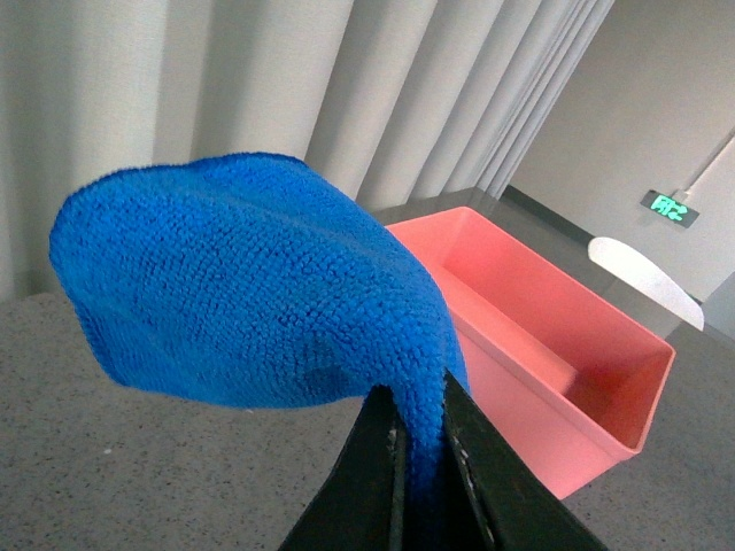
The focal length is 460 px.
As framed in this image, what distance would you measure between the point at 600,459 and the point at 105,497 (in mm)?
372

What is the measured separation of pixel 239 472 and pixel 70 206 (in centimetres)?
29.0

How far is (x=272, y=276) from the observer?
10.3 centimetres

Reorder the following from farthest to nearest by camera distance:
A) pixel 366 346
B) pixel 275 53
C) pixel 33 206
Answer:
1. pixel 275 53
2. pixel 33 206
3. pixel 366 346

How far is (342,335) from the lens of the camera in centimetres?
9.0

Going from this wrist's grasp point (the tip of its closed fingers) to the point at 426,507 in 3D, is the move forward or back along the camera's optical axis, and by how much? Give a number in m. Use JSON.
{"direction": "back", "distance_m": 0.026}

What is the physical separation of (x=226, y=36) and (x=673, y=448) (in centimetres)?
69.8

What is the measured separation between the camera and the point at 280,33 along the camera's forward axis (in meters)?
0.453

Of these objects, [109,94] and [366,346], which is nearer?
[366,346]

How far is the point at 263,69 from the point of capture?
0.468 metres

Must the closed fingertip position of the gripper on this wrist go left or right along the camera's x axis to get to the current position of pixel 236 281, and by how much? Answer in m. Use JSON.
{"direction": "left", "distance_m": 0.039}

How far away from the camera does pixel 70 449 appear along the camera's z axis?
1.039 ft

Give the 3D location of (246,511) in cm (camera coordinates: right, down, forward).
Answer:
(-8.6, 16.3, 32.4)

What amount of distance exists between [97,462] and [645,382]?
0.557 metres

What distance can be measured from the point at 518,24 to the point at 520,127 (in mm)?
324

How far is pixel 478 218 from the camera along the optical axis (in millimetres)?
669

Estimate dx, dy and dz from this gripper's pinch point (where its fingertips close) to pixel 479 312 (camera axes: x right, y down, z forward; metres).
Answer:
(0.155, 0.023, 0.566)

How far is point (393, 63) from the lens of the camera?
600 millimetres

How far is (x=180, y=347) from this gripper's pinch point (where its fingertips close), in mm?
57

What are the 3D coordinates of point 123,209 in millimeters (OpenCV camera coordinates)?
(-58, -17, 108)

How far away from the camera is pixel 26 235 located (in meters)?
0.413

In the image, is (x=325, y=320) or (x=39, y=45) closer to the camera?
(x=325, y=320)

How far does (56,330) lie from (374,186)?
56.0 centimetres

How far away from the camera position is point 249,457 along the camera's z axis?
1.182 ft

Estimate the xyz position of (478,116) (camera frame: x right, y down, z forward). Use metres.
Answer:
(0.218, -0.324, 0.893)

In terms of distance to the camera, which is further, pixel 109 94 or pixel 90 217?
pixel 109 94

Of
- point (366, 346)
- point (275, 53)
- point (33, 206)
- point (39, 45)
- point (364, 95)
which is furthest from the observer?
point (364, 95)
